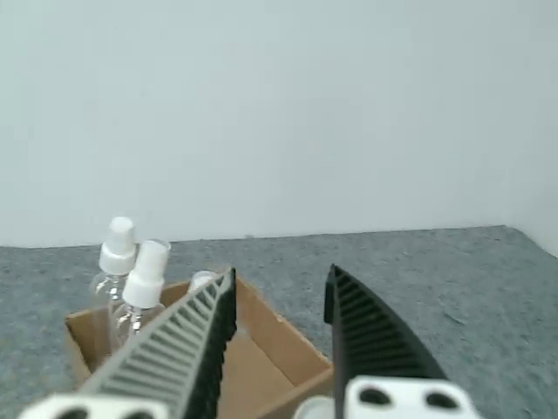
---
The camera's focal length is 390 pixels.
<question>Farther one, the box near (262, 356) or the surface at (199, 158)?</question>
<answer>the surface at (199, 158)</answer>
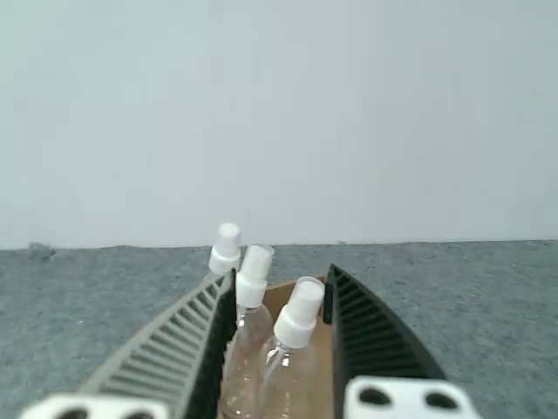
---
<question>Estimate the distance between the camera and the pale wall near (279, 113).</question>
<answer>around 0.497 m</answer>
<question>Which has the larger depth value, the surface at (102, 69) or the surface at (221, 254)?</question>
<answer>the surface at (102, 69)</answer>
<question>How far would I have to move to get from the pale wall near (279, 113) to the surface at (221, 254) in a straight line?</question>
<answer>around 0.256 m</answer>
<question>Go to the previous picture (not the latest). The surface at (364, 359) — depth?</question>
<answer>around 0.090 m</answer>
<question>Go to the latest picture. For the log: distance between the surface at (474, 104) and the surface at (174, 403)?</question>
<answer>around 0.572 m</answer>
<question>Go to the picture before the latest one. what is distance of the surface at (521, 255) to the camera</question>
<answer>around 0.681 m</answer>
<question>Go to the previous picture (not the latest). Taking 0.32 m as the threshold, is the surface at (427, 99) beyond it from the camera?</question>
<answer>yes</answer>
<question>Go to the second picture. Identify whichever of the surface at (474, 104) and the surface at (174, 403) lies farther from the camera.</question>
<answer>the surface at (474, 104)</answer>
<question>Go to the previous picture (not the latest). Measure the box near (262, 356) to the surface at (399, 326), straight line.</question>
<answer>around 0.300 m</answer>
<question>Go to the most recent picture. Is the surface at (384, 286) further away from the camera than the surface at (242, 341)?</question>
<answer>yes</answer>
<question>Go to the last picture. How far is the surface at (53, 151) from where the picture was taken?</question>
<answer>around 0.473 m</answer>
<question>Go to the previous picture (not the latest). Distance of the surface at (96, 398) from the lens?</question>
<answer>around 0.075 m</answer>
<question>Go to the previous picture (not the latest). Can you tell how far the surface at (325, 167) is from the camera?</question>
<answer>around 0.587 m</answer>
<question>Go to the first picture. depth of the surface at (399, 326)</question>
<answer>around 0.099 m</answer>
